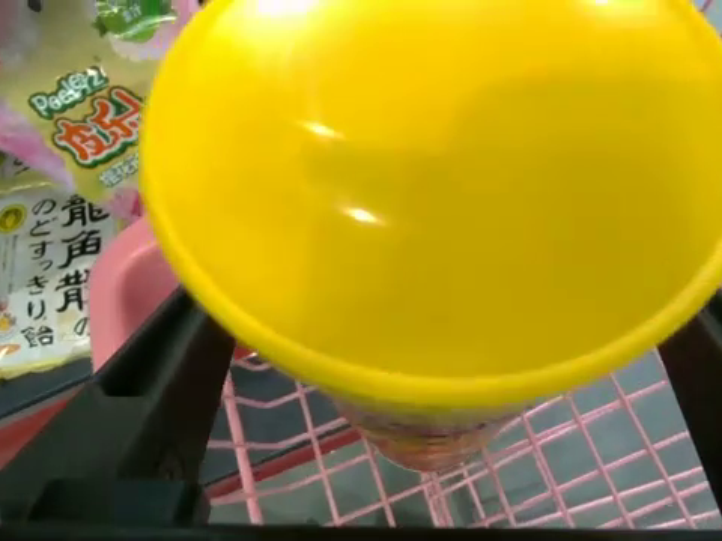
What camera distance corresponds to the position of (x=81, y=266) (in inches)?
16.61

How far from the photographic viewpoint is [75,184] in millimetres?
346

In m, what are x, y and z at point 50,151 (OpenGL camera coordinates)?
(-0.195, 0.075, -0.327)

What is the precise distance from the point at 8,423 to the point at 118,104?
11.13 inches

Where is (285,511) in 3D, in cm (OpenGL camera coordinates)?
(-12.1, -39.1, -80.9)

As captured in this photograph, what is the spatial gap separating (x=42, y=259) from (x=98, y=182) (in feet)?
0.431

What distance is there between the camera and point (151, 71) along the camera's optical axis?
286mm

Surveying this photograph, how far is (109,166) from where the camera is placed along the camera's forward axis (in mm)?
338

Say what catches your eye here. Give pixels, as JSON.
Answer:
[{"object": "yellow lid", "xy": [448, 196]}]

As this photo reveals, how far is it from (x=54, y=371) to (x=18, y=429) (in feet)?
0.187

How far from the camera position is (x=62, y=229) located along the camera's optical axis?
44.0 centimetres

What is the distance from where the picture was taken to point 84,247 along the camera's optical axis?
0.428 metres

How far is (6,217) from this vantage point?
1.483 ft

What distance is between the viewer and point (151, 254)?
0.565ft

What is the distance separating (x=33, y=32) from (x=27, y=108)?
1.75 inches
